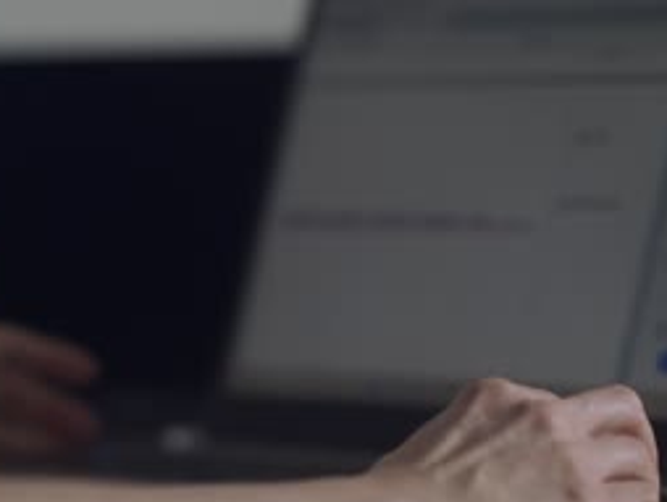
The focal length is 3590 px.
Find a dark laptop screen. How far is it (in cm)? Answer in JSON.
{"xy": [116, 201], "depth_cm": 233.7}
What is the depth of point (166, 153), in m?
2.34
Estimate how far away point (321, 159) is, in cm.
205.7
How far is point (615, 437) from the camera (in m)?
1.53
